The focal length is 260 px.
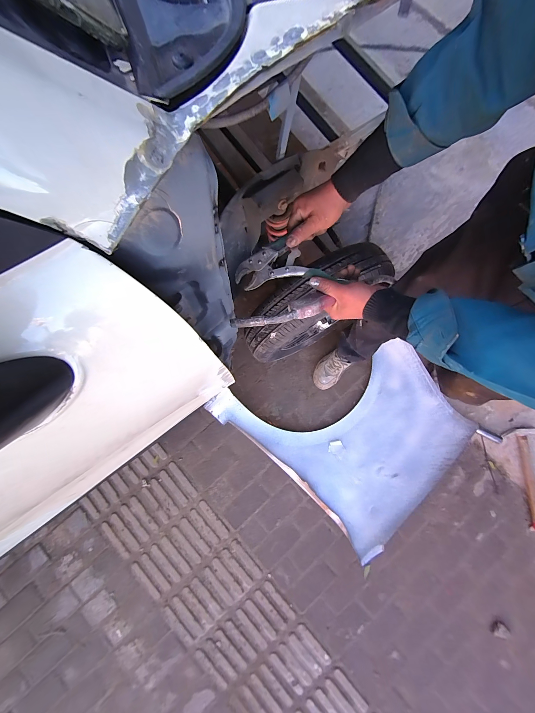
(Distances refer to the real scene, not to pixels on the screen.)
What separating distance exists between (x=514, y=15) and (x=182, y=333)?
44.9 centimetres

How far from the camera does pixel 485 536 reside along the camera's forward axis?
1098 mm

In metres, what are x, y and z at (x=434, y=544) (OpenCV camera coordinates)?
(0.686, 0.774, 1.076)

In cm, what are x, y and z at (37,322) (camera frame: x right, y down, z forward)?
(-17.1, -2.5, 19.5)

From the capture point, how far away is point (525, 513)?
1.108m

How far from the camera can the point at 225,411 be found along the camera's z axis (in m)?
1.037

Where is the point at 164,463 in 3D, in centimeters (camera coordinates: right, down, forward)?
(-42.2, 44.0, 107.0)

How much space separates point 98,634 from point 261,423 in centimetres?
97.2

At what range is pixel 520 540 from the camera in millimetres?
1094

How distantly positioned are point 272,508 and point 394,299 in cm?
97.6

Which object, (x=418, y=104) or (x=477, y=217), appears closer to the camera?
(x=418, y=104)

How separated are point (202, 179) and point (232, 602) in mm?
1349

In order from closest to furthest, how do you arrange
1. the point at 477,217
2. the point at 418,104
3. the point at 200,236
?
the point at 200,236
the point at 418,104
the point at 477,217

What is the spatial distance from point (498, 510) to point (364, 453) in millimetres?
634

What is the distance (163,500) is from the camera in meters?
1.051

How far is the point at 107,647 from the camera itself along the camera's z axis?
960mm

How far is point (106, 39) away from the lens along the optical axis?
0.605ft

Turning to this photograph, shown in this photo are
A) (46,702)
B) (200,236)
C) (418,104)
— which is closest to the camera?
(200,236)

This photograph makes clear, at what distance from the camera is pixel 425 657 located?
1011 millimetres

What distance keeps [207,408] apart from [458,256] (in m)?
0.884

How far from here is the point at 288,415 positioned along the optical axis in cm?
112.4

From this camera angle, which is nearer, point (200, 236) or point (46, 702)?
point (200, 236)

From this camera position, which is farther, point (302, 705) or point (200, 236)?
point (302, 705)
